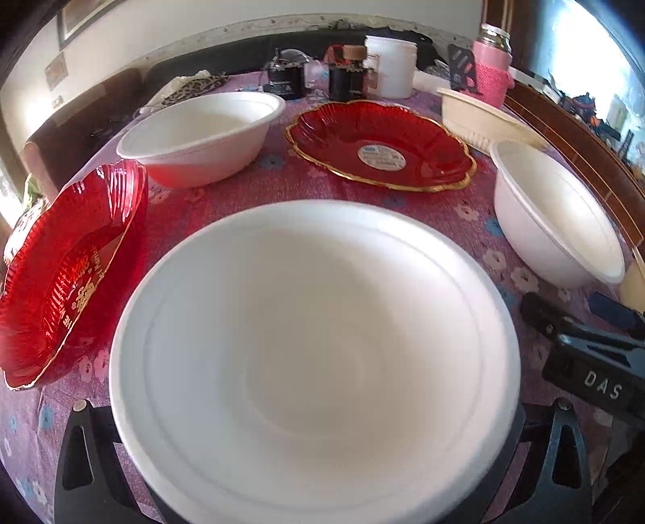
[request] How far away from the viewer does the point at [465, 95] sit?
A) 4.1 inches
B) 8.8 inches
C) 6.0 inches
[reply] C
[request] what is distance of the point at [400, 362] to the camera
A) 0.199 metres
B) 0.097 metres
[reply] B
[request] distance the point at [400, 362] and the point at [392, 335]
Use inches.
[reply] 0.5 inches
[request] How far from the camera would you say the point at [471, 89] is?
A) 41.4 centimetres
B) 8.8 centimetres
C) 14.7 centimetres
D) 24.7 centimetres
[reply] D
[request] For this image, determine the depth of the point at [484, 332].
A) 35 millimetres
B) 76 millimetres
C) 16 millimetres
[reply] B
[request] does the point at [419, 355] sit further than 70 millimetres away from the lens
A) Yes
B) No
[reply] A
